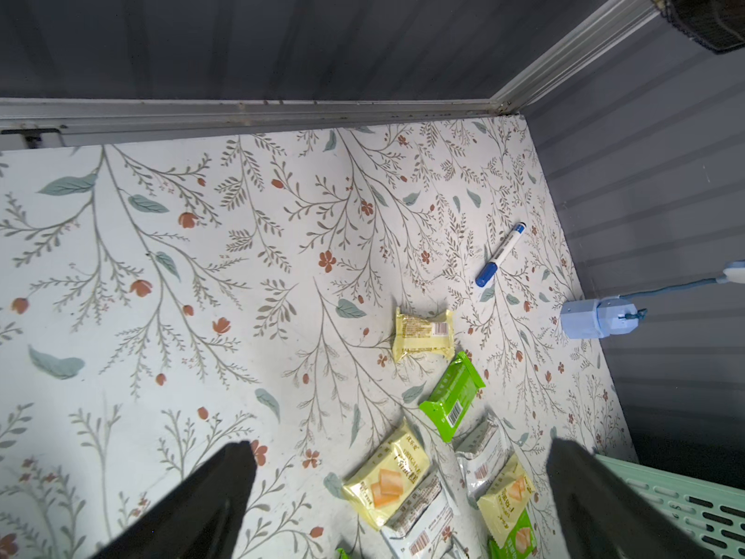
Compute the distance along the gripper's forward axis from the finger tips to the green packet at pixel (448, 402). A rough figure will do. 19 centimeters.
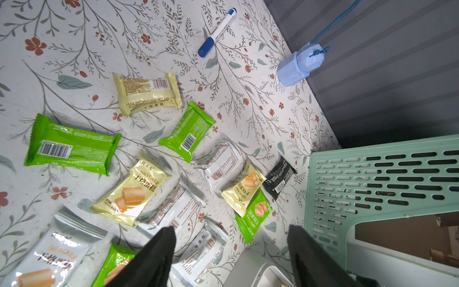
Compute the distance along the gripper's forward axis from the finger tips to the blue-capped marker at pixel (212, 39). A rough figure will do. 30 centimeters.
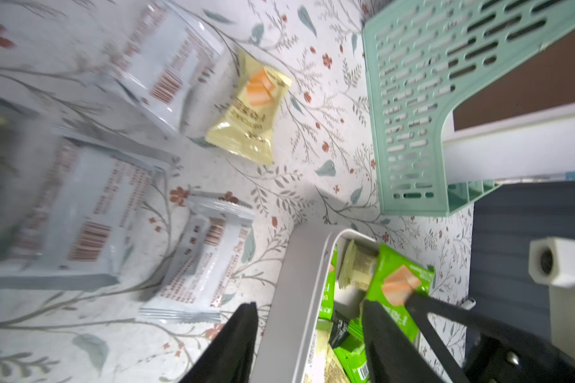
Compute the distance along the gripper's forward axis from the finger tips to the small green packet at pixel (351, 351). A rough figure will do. 6 centimeters.
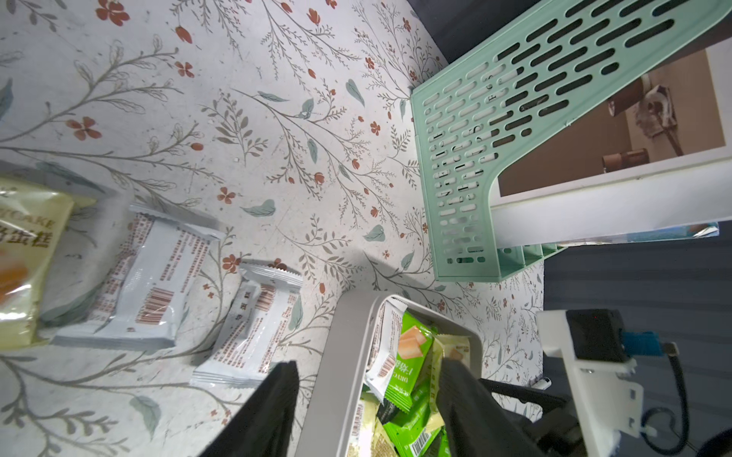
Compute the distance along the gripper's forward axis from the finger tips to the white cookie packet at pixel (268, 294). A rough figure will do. 9 centimeters.
